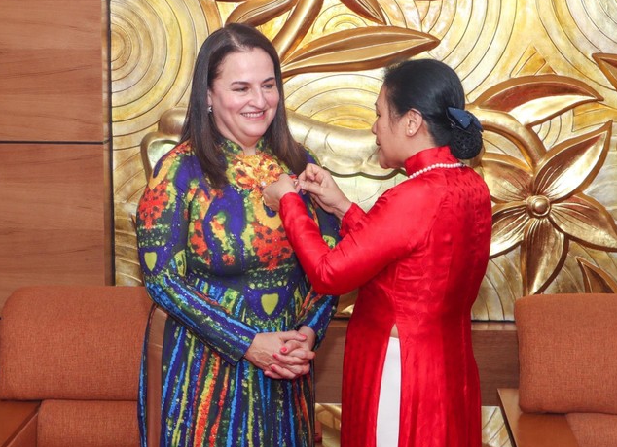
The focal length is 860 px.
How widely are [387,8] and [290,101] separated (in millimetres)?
449

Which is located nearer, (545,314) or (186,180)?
(186,180)

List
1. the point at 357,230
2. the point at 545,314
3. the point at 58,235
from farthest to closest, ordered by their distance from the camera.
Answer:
the point at 58,235 > the point at 545,314 > the point at 357,230

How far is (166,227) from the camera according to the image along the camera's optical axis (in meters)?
1.89

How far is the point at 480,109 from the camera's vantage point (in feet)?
9.38

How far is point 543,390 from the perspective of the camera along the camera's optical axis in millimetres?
2421

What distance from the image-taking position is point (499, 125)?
2856mm

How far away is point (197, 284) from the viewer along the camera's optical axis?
1.97m

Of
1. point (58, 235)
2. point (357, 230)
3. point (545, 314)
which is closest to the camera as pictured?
point (357, 230)

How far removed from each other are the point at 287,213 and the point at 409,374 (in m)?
0.45

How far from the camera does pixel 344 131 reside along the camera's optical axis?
9.49 feet

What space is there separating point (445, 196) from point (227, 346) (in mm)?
581

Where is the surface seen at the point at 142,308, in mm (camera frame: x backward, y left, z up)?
(-2662, 514, -264)

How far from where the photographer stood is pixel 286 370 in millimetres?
1932

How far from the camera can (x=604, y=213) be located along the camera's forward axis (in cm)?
288

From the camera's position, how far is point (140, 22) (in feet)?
9.43

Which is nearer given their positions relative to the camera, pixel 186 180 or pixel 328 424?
pixel 186 180

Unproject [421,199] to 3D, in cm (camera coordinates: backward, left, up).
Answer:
(-182, -24, 5)

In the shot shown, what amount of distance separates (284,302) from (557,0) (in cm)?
148

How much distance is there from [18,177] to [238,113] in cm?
132

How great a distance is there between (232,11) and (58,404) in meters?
1.38

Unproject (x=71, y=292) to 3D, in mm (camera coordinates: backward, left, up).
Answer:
(-2701, 745, -216)
